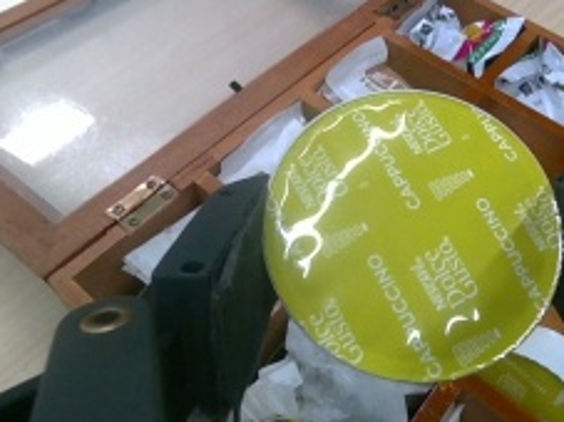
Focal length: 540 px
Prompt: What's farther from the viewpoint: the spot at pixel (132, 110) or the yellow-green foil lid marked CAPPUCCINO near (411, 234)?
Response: The spot at pixel (132, 110)

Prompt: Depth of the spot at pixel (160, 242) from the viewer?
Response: About 0.215 m

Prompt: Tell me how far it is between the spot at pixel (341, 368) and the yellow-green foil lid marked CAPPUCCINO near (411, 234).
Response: About 0.104 m

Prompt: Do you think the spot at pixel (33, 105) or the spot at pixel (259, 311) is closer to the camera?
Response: The spot at pixel (259, 311)

